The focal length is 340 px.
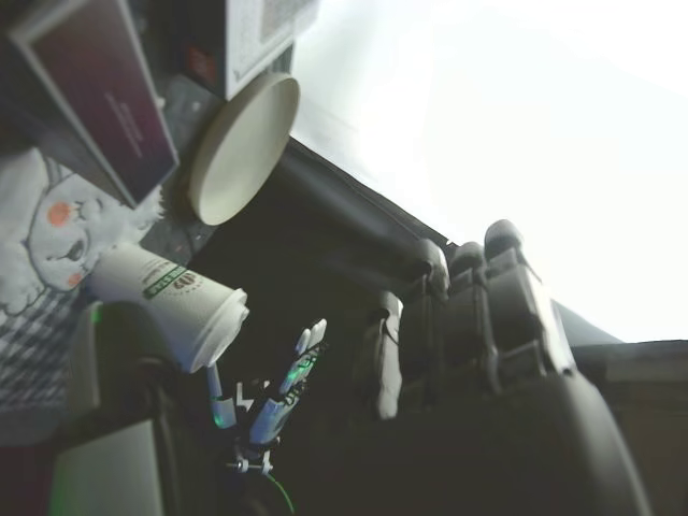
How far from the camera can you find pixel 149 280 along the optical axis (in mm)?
256
